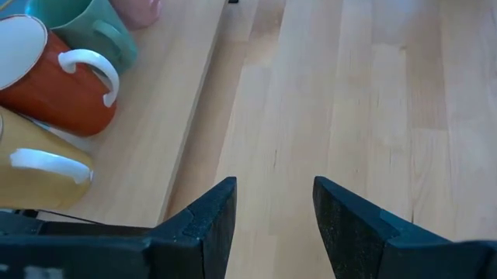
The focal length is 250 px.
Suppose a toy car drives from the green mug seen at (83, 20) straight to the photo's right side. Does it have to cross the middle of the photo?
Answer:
Yes.
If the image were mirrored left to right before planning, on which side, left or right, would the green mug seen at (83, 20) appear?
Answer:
Right.
